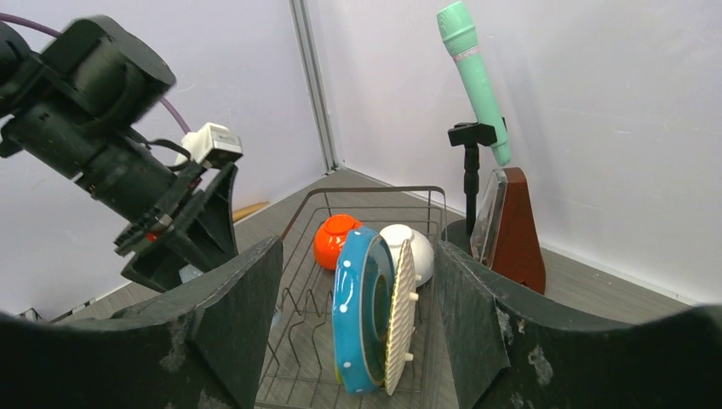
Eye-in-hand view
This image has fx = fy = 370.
### Tool tip moves 9 cm along its heading. Still short of the dish rack at 299,383 afterwards? Return a boolean.
false

### Operator check: the dish rack at 299,383 left or right of TCP?
left

